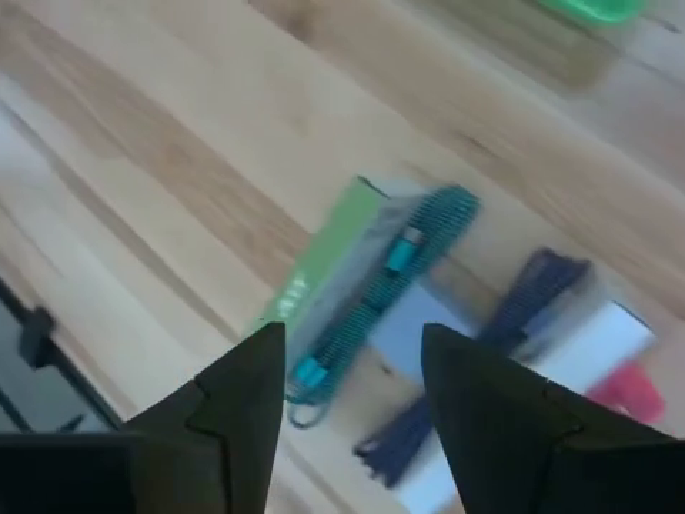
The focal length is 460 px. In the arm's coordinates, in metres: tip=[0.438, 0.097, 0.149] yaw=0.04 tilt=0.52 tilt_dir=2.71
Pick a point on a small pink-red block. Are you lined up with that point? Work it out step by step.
Small pink-red block: pixel (631, 393)
Going straight down, the gripper lands at: (465, 260)
Gap right in the picture ≈ 0.074 m
Gap up in the picture ≈ -0.047 m
Picture right, in the arm's axes = (cos(yaw), sin(yaw)) = (cos(0.04), sin(0.04)) = (0.999, 0.040)
Picture up, in the arm's axes = (-sin(yaw), cos(yaw)) = (-0.040, 0.999)
Move = gap right * picture right + gap up * picture up = 0.074 * (0.999, 0.040) + (-0.047) * (-0.040, 0.999) = (0.076, -0.044) m
New position = tip + move = (0.438, 0.097) + (0.076, -0.044) = (0.514, 0.053) m
Distance to move = sqrt(0.076^2 + (-0.044)^2) = 0.088 m
Lined up (within 0.02 m)? 0.088 >= 0.02, so no
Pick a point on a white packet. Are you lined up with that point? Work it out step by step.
White packet: pixel (595, 343)
Going straight down, the gripper lands at: (465, 260)
Gap right in the picture ≈ 0.055 m
Gap up in the picture ≈ -0.015 m
Picture right, in the arm's axes = (cos(yaw), sin(yaw)) = (cos(0.04), sin(0.04)) = (0.999, 0.040)
Picture up, in the arm's axes = (-sin(yaw), cos(yaw)) = (-0.040, 0.999)
Move = gap right * picture right + gap up * picture up = 0.055 * (0.999, 0.040) + (-0.015) * (-0.040, 0.999) = (0.056, -0.013) m
New position = tip + move = (0.438, 0.097) + (0.056, -0.013) = (0.494, 0.084) m
Distance to move = sqrt(0.056^2 + (-0.013)^2) = 0.057 m
Lined up (within 0.02 m)? 0.057 >= 0.02, so no
